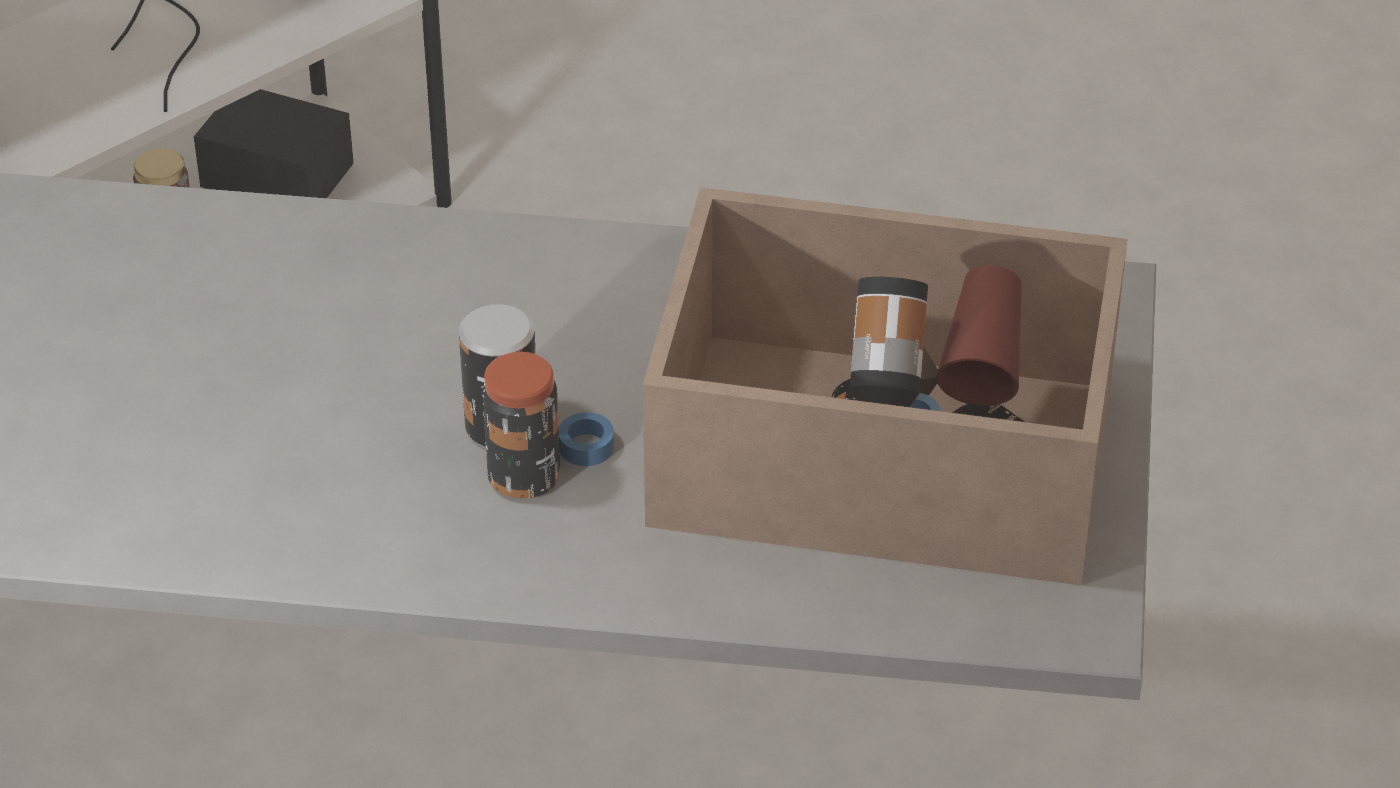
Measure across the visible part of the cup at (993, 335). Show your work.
Actual size ≈ 6.1 cm
Edges: (948, 334), (1019, 336)
Size in pixels = √((1019 − 948)² + (336 − 334)²) = 71 px
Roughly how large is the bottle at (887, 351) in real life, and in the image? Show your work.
Actual size ≈ 10.8 cm
Edges: (883, 403), (894, 277)
Size in pixels = √((894 − 883)² + (403 − 277)²) = 126 px
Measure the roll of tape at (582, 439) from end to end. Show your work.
Actual size ≈ 4.8 cm
Edges: (559, 439), (613, 439)
Size in pixels = 613 − 559 = 54 px
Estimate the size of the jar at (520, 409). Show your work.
Actual size ≈ 13.3 cm
Edges: (517, 352), (526, 497)
Size in pixels = √((526 − 517)² + (497 − 352)²) = 145 px
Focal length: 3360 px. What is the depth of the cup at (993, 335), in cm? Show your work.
Distance from the camera = focal length × actual size / size in pixels = 3360 × 6.1 / 71 = 288.7 cm
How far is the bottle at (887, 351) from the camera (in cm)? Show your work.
Distance from the camera = focal length × actual size / size in pixels = 3360 × 10.8 / 126 = 288.0 cm
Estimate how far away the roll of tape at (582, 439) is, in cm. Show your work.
Distance from the camera = focal length × actual size / size in pixels = 3360 × 4.8 / 54 = 298.7 cm
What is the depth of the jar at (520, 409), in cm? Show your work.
Distance from the camera = focal length × actual size / size in pixels = 3360 × 13.3 / 145 = 308.2 cm
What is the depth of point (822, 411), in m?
2.788
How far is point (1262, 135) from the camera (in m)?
4.283
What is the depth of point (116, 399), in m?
3.039
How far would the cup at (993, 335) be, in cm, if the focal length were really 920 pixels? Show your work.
Distance from the camera = focal length × actual size / size in pixels = 920 × 6.1 / 71 = 79.0 cm
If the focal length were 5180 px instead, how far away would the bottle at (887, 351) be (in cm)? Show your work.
Distance from the camera = focal length × actual size / size in pixels = 5180 × 10.8 / 126 = 444.0 cm
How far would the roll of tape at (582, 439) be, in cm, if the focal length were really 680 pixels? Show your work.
Distance from the camera = focal length × actual size / size in pixels = 680 × 4.8 / 54 = 60.4 cm
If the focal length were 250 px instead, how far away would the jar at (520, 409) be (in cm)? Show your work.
Distance from the camera = focal length × actual size / size in pixels = 250 × 13.3 / 145 = 22.9 cm
